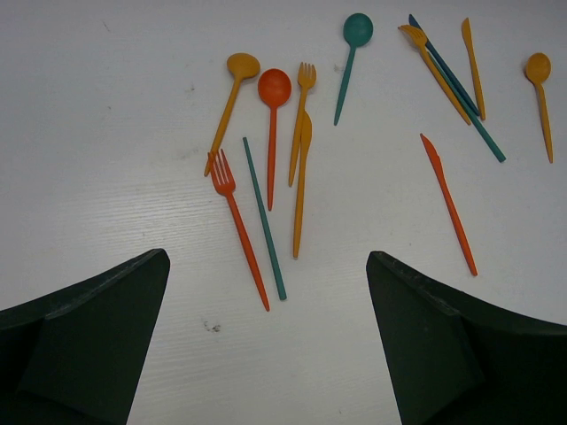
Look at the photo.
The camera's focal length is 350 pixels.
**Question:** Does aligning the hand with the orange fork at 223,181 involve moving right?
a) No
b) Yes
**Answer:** a

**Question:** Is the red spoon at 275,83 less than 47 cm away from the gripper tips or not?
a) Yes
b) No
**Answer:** a

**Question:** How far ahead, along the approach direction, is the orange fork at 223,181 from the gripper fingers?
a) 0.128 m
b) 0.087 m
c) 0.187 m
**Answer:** c

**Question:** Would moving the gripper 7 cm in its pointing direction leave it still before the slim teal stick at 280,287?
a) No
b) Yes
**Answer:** b

